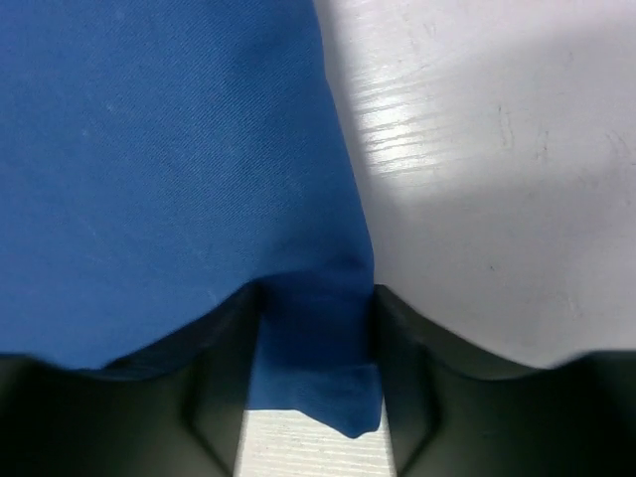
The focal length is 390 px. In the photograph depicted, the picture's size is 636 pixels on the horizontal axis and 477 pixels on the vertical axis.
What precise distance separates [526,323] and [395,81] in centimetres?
9.3

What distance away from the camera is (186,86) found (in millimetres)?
126

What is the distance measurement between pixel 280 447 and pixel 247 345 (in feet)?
0.29

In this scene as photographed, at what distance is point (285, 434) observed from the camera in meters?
0.18

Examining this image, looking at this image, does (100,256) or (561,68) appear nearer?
(561,68)

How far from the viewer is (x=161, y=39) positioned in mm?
122

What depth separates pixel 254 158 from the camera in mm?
128

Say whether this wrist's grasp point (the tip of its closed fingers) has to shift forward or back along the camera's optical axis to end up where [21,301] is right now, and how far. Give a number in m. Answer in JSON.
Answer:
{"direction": "forward", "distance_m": 0.035}

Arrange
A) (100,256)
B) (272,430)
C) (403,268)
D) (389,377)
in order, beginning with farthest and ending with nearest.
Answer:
(272,430) > (100,256) > (403,268) > (389,377)

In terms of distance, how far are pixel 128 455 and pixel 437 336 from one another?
0.07 m

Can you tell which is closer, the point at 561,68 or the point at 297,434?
the point at 561,68

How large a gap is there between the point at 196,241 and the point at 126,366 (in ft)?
0.26

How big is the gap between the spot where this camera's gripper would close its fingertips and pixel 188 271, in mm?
47

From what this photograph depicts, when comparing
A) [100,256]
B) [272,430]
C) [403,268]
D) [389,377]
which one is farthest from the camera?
[272,430]

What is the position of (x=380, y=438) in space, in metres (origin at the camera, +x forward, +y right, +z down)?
(0.166, 0.027, 0.086)

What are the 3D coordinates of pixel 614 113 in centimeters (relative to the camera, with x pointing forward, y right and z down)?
(11.1, 8.6, -3.5)

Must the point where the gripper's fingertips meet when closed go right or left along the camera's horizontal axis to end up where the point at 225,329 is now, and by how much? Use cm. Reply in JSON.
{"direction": "left", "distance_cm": 2.0}

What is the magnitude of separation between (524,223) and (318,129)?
0.239 ft

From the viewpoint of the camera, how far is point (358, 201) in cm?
13.8

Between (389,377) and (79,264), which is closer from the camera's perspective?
(389,377)

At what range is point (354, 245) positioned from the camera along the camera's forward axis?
134mm

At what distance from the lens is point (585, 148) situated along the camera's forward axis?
0.12 metres

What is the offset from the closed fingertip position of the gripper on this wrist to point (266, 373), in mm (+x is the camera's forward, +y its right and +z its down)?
(4, -16, 35)

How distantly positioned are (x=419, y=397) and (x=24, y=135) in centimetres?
16.9

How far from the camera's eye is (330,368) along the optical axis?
14.3 centimetres

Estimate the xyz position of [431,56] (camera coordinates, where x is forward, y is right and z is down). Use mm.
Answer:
(122, 37, -57)

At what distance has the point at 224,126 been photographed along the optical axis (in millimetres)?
127
